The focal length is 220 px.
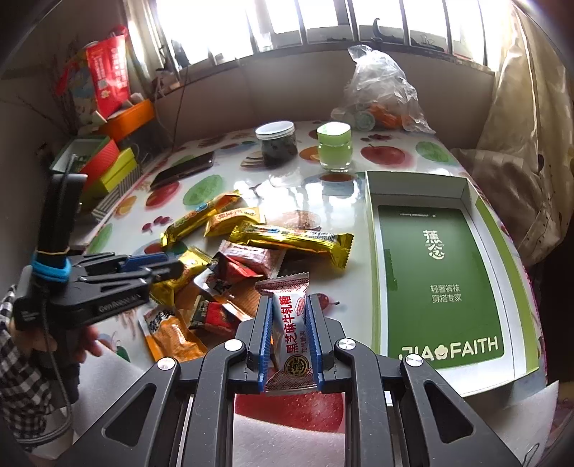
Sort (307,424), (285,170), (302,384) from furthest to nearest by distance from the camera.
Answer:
(285,170)
(307,424)
(302,384)

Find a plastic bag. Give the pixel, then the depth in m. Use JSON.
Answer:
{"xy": [380, 92], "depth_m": 0.343}

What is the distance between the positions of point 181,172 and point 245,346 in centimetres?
44.7

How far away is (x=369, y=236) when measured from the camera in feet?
0.734

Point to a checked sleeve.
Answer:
[20,359]

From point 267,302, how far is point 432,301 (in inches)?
5.74

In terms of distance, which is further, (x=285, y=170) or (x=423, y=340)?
(x=285, y=170)

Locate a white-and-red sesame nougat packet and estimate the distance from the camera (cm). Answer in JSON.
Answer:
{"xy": [290, 333], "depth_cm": 10.7}

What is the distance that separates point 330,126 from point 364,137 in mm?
142

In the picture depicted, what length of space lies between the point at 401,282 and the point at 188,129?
72.2 centimetres

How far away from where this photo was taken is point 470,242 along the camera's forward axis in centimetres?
18.3

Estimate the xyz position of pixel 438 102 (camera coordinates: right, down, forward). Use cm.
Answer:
(42.2, -39.4, 40.8)

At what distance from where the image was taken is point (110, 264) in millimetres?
172

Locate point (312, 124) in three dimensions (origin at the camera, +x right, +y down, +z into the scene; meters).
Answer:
(0.066, -0.304, 0.498)

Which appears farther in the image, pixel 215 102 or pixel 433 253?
pixel 215 102

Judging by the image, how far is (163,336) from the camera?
0.178 metres

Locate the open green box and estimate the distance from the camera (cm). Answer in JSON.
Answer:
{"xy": [441, 252], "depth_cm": 18.7}

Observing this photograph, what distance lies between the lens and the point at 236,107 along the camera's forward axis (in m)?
0.550

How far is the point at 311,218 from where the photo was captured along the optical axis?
259 millimetres

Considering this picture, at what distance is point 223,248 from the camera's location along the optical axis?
233 mm

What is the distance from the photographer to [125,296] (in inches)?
4.71
